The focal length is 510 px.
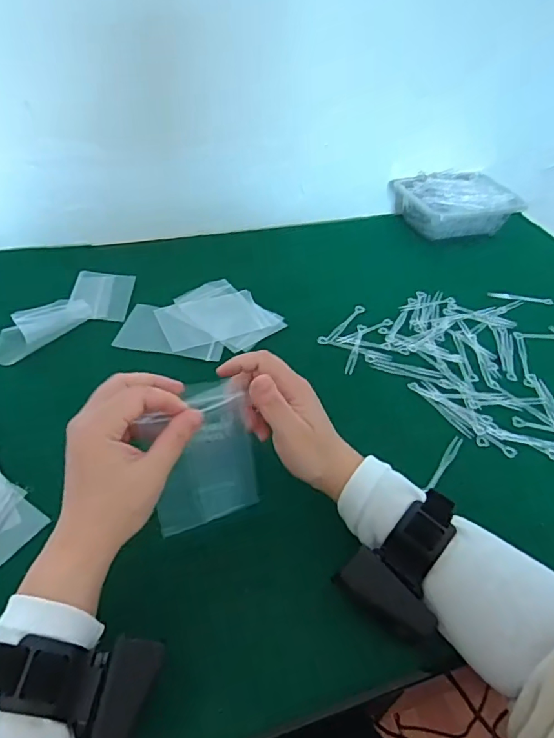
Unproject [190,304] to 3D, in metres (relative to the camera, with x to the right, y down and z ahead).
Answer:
(-0.104, -0.078, 0.613)

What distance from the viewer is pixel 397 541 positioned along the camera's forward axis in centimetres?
36.3

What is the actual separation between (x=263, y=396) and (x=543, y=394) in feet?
1.14

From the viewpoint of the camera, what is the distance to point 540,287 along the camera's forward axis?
2.310ft

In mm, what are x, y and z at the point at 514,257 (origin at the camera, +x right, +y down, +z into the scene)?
(350, -165, 748)

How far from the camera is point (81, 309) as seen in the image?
0.58m

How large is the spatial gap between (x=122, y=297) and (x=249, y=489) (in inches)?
12.40

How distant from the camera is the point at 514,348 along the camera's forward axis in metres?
0.60

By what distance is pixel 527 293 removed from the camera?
705mm

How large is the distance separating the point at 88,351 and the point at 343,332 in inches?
11.39

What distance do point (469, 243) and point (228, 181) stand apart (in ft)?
1.31

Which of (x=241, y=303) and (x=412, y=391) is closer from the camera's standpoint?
(x=412, y=391)

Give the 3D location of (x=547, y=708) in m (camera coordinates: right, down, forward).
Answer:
(0.156, 0.195, 0.292)

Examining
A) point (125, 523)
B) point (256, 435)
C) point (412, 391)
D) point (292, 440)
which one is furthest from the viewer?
point (412, 391)

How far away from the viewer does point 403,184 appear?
78.3cm

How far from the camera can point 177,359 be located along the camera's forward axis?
0.55 metres

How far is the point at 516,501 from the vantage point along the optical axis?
1.617 ft

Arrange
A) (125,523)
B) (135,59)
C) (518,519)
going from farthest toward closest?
(135,59) → (518,519) → (125,523)

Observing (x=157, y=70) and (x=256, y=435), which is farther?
(x=157, y=70)

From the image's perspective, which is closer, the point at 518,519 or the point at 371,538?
the point at 371,538

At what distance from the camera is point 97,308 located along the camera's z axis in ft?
1.95

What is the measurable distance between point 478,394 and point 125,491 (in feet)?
1.26

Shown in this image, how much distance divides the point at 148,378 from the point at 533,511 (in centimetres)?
38.1
